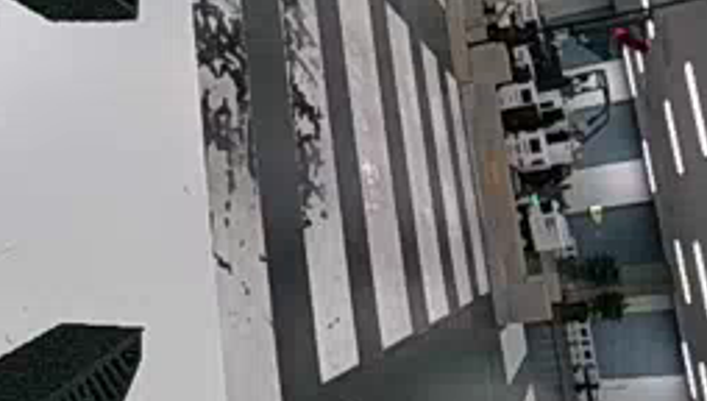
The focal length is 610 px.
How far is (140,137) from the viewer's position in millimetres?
494

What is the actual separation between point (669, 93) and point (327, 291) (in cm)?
890.1

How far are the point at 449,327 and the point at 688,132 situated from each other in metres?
6.255

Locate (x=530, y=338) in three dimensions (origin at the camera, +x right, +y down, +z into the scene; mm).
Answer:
(2581, 2006, 8902)

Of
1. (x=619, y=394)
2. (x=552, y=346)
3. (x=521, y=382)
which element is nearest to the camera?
(x=521, y=382)

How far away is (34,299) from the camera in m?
0.381

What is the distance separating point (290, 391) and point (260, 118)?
0.998 metres

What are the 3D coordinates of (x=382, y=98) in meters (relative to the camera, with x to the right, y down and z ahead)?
(0.185, -0.646, 3.802)

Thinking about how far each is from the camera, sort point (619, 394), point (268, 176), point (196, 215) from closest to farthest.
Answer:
1. point (196, 215)
2. point (268, 176)
3. point (619, 394)

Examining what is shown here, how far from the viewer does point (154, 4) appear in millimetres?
536

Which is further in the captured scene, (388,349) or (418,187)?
(418,187)

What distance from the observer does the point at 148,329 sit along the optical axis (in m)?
0.471

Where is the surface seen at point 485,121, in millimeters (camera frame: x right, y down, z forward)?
(1619, -979, 7358)

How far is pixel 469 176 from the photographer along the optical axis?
244.69 inches

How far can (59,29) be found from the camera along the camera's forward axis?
16.98 inches

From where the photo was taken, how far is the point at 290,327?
2.251m

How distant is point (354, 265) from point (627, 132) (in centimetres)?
1297.6

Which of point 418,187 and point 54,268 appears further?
point 418,187

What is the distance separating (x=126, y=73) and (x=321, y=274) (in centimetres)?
211.0

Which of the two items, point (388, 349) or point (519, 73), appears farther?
point (519, 73)

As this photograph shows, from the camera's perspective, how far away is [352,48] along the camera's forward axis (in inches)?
133.91

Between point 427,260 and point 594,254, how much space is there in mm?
11155

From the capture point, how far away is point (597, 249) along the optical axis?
14069 mm
